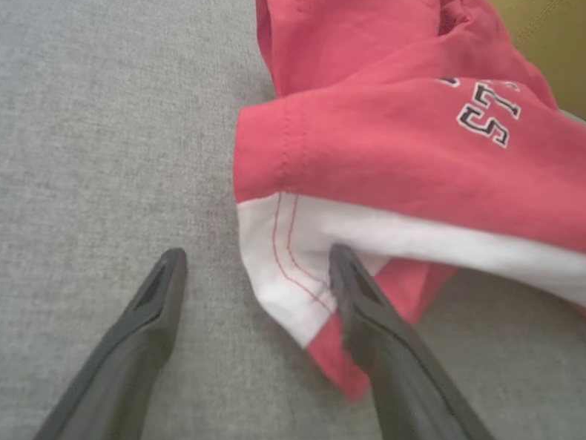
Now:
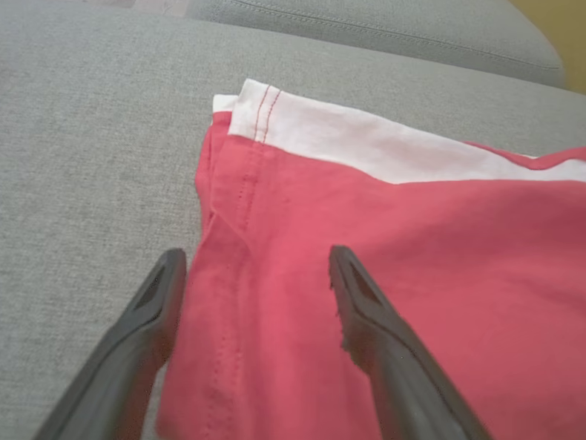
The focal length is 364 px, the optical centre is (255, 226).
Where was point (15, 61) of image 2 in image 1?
out of view
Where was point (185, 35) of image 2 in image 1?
out of view
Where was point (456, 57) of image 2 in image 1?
hidden
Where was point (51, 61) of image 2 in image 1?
out of view
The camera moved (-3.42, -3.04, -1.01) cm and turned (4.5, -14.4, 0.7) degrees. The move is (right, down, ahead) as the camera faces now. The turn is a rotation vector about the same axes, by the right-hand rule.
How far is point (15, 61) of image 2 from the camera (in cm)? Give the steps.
Match in image 1: out of view, so can't triangulate
Estimated depth: about 20.2 cm
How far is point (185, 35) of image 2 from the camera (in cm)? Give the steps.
Match in image 1: out of view, so can't triangulate
Estimated depth: about 26.0 cm
